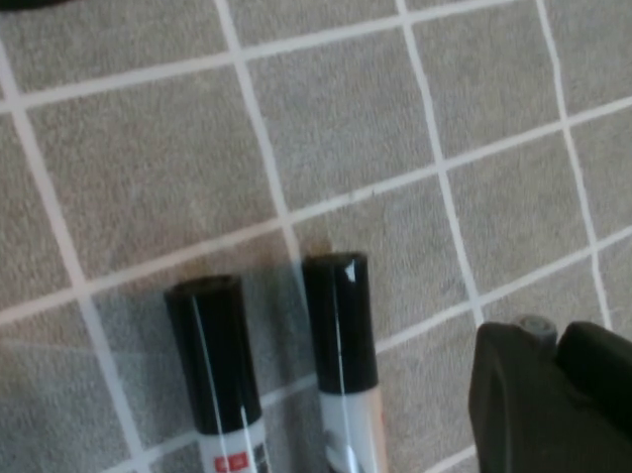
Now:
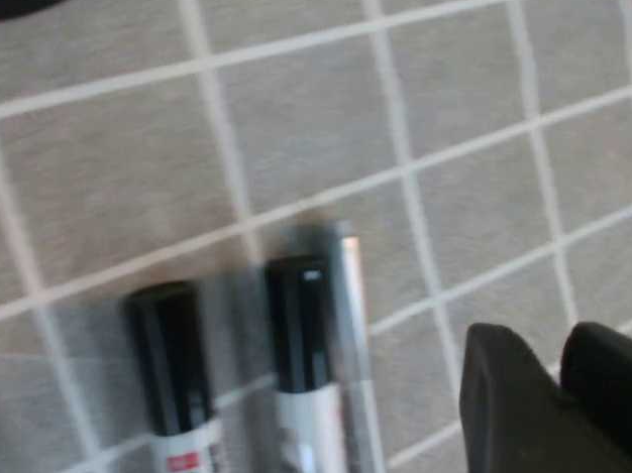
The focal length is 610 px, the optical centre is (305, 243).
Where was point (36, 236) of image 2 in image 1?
[76, 227]
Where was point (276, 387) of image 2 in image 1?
[318, 388]
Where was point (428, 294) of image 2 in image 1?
[465, 297]
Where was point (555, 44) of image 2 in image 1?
[581, 47]
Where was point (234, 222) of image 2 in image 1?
[273, 217]
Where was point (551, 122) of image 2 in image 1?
[582, 122]
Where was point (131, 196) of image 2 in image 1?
[171, 188]
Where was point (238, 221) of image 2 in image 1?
[276, 216]
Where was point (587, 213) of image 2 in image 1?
[620, 215]
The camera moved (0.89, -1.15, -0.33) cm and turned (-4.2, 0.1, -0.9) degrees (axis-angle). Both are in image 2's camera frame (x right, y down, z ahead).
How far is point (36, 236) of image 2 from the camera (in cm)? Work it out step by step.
Match in image 1: (76, 227)
Lens distortion: small
Without the rotation = (76, 227) rotated by (4.2, -0.1, 0.9) degrees = (74, 178)
Parallax in y = 178 − 236 = -58 px
Pixels from centre = 178 − 243 = -65 px
Depth = (focal length × move down − pixels from centre × move ahead) / parallax = (610 × (-1.15) − (-65) × (-0.33)) / (-58) = (-701.5 − 21.45) / (-58) = -722.95 / (-58) = 12.5 cm
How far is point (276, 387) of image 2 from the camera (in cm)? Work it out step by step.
Match in image 1: (318, 388)
Lens distortion: small
Without the rotation = (318, 388) rotated by (4.2, -0.1, 0.9) degrees = (315, 342)
Parallax in y = 342 − 387 = -45 px
Pixels from centre = 342 − 243 = 99 px
Depth = (focal length × move down − pixels from centre × move ahead) / parallax = (610 × (-1.15) − 99 × (-0.33)) / (-45) = (-701.5 − (-32.67)) / (-45) = -668.83 / (-45) = 14.9 cm
